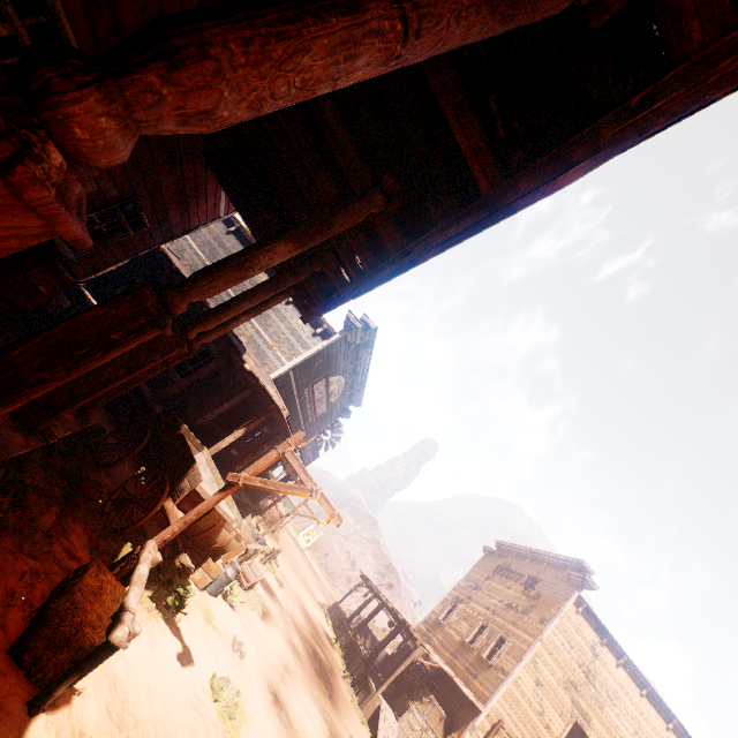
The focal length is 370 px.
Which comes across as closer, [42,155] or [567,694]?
[42,155]

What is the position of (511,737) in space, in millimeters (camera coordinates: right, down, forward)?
(5834, 15094, 15117)

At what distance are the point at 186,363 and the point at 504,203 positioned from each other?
13094mm

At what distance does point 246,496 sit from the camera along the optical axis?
16.9 meters

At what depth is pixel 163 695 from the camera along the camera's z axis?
188 inches

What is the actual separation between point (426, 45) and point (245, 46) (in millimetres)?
558

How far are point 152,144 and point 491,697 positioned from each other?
22869mm

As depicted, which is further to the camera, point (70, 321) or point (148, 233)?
point (148, 233)

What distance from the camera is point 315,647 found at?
51.2 ft

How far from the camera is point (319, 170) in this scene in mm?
3857

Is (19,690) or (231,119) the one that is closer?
(231,119)

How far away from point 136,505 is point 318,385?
10.5 m

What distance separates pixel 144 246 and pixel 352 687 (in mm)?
19539

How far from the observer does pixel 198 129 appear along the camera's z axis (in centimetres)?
86

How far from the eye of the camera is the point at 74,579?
4.02m

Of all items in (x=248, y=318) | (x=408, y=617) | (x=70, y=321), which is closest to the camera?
(x=70, y=321)

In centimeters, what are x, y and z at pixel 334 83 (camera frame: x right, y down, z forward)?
(-9, -75, 97)

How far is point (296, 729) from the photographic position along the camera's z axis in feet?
26.7

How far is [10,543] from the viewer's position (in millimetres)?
4062

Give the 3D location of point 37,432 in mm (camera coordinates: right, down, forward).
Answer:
(-3438, 664, 3826)

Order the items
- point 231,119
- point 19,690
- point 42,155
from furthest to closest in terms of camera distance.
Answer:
point 19,690
point 231,119
point 42,155

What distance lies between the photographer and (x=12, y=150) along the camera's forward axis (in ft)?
1.85

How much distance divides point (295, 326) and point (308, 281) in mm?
8240
